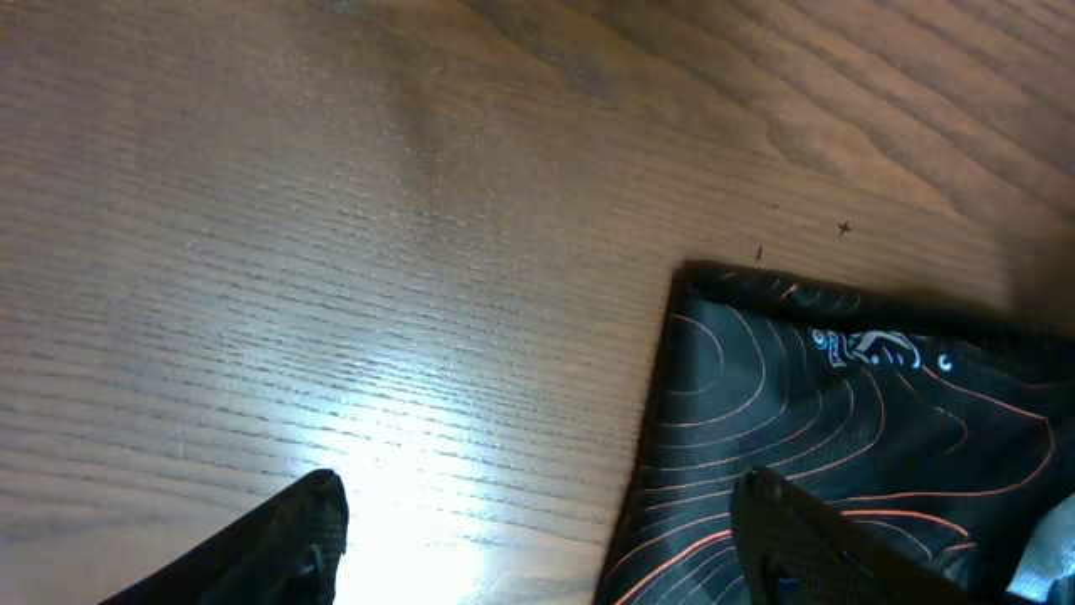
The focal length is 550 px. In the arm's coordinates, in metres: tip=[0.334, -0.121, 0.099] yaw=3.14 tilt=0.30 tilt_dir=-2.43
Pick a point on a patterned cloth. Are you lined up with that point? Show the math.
Patterned cloth: pixel (894, 400)
Going straight down, the gripper lands at: (471, 319)
Offset right in the image ≈ 0.190 m
Offset up in the image ≈ -0.048 m
Image right, in the arm's axes = (cos(yaw), sin(yaw)) = (cos(3.14), sin(3.14)) = (-1.000, 0.002)
Image up, in the arm's axes = (-sin(yaw), cos(yaw)) = (-0.002, -1.000)
Move = offset right · image right + offset up · image up = 0.190 · (-1.000, 0.002) + (-0.048) · (-0.002, -1.000) = (-0.190, 0.048) m
New position = tip + move = (0.334, -0.121) + (-0.190, 0.048) = (0.144, -0.073) m
Distance to move = √((-0.190)² + 0.048²) = 0.196 m
Lined up (within 0.02 m)? 0.196 ≥ 0.02, so no
